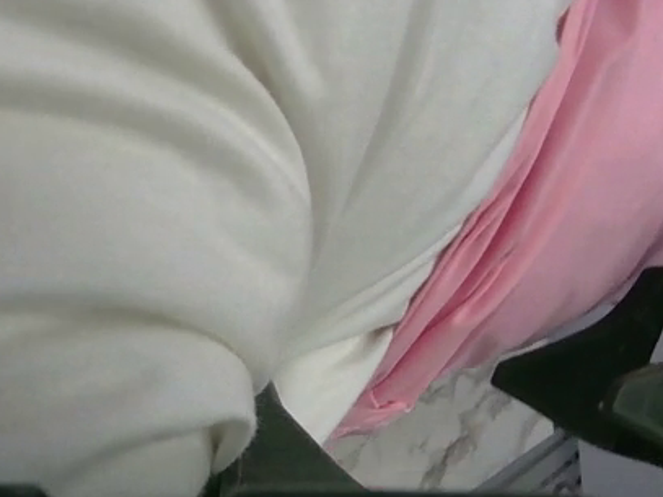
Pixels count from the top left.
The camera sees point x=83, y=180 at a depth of 8.3 cm.
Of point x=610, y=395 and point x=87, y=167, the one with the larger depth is point x=610, y=395.
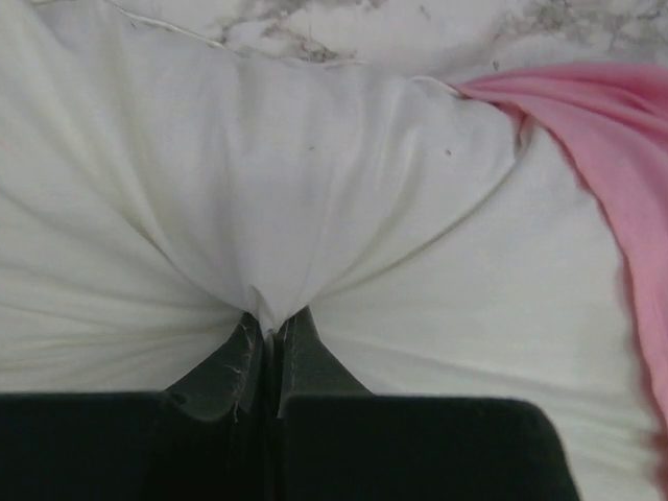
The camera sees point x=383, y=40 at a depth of 35.3 cm.
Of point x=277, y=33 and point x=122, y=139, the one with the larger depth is point x=277, y=33.
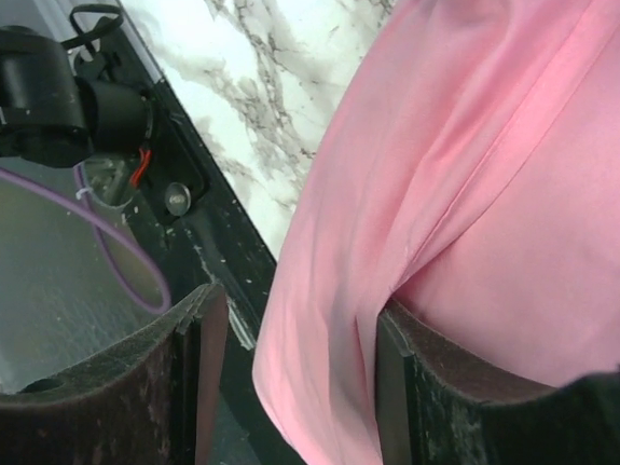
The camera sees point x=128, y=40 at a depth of 42.7 cm.
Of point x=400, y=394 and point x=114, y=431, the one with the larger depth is point x=400, y=394.
